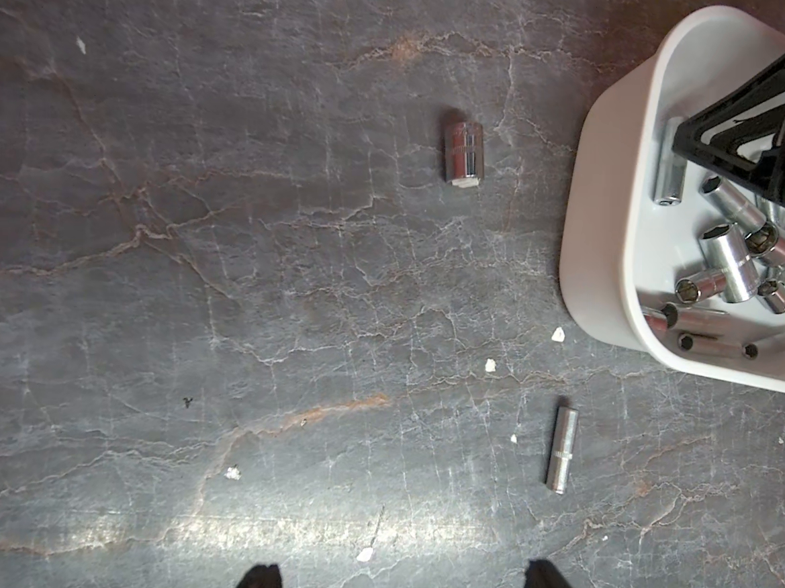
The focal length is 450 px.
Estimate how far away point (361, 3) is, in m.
0.22
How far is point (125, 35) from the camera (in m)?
0.19
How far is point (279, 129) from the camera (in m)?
0.21
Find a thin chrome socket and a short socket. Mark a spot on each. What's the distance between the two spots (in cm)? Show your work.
Thin chrome socket: at (564, 430), depth ≈ 26.4 cm
Short socket: at (721, 240), depth ≈ 28.4 cm
Offset in the image plane ≈ 15.1 cm
Depth offset = 28.4 - 26.4 = 2.0 cm
Distance = √(offset in the image plane² + depth offset²) = √(15.1² + 2.0²) = 15.2 cm
